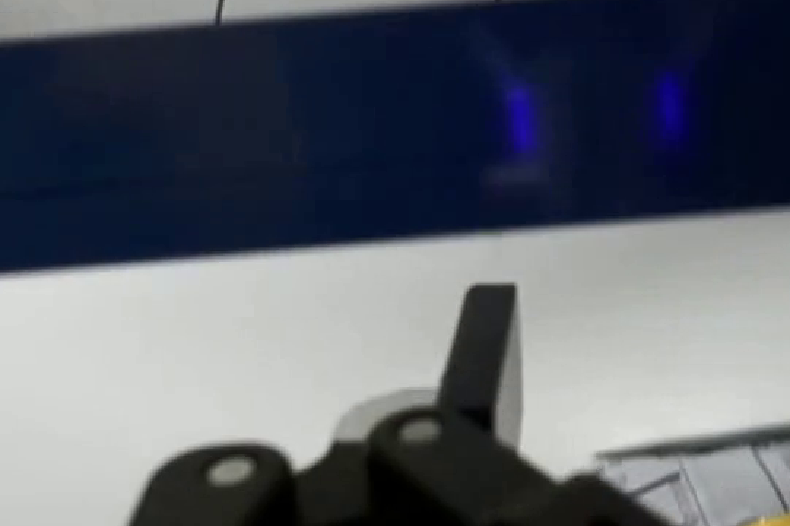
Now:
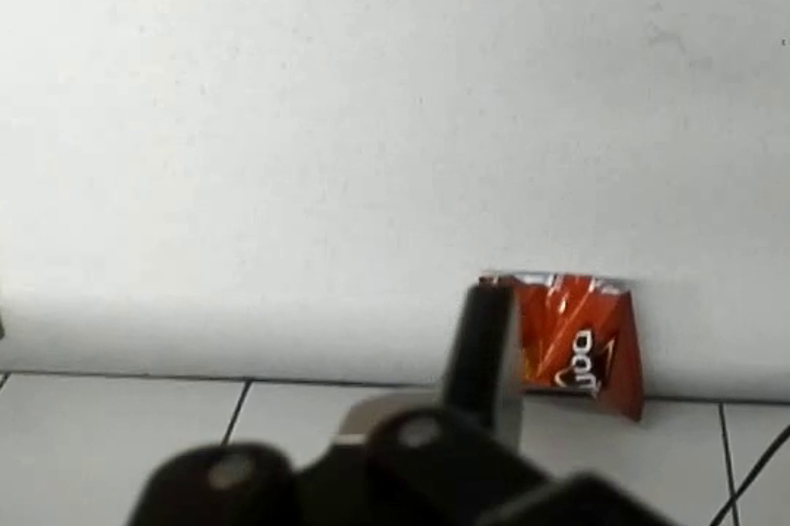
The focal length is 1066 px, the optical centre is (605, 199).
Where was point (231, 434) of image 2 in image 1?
out of view
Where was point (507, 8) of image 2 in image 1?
out of view
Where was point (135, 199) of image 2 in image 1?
out of view
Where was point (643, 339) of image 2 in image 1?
out of view
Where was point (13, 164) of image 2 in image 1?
out of view
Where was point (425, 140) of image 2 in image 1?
out of view
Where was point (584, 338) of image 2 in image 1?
out of view
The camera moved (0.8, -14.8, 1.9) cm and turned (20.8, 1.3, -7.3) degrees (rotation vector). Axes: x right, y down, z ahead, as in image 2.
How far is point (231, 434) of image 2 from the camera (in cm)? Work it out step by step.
In image 1: out of view, so can't triangulate
Depth by eye ≈ 86.2 cm
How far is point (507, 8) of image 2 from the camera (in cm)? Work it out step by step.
In image 1: out of view, so can't triangulate
Depth by eye ≈ 73.0 cm
